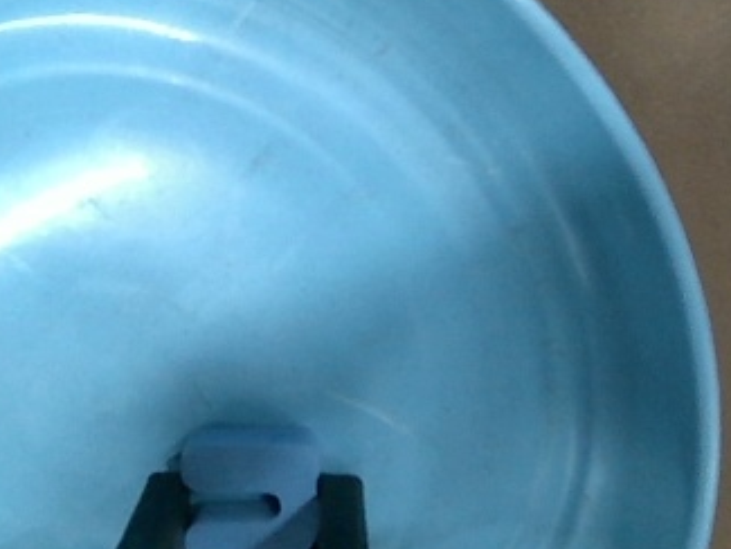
Compute the depth of the spot at pixel <545, 253> in camera coordinates. [mm]
=> 146 mm
So is the spot at pixel <284, 237> further from the camera than 200 mm, would you say?
=> no
Find the depth of the spot at pixel <520, 124>. [mm]
=> 138 mm
So how far away from us is the spot at pixel <282, 230> in this picture (mm)?
=> 147 mm
Camera distance of the spot at pixel <486, 268> (mm)?
=> 148 mm
Along the viewing direction, how far away is the spot at pixel <320, 462> (mm)?
=> 152 mm
Depth reading at the spot at pixel <214, 302> (mm)?
=> 151 mm
